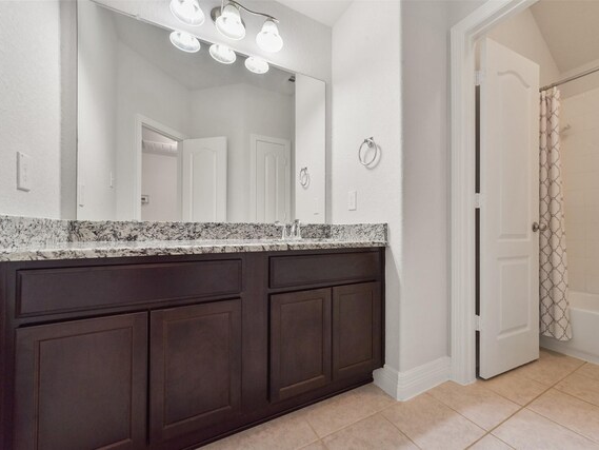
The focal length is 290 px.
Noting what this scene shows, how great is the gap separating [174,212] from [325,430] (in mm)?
1310

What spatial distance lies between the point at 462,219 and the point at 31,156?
2016 mm

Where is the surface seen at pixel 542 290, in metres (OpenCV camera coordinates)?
(1.81, 0.49, 2.04)

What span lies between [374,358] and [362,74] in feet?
5.68

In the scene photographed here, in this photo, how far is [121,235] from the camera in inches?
57.9

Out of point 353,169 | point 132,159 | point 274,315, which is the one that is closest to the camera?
point 274,315

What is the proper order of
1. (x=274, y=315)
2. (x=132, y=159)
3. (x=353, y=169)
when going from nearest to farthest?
(x=274, y=315) < (x=132, y=159) < (x=353, y=169)

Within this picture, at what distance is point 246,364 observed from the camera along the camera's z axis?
1.22m

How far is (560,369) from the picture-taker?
5.75ft

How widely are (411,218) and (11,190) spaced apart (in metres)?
1.66

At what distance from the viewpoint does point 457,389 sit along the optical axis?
1.57 metres

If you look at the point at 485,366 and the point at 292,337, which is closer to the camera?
the point at 292,337

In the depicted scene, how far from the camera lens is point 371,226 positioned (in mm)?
1692

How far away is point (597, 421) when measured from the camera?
4.13 ft

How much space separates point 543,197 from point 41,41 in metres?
3.00

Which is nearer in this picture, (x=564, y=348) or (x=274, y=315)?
(x=274, y=315)

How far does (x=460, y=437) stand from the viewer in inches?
47.3

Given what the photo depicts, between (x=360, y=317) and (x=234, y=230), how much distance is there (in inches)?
35.0

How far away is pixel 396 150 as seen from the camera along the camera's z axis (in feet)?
5.10

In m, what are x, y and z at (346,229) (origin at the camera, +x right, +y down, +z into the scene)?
(0.32, 0.03, 1.89)

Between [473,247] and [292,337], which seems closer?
[292,337]

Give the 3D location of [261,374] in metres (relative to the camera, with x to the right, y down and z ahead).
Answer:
(-0.16, 0.65, 1.26)

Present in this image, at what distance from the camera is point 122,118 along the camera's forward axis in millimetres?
1518
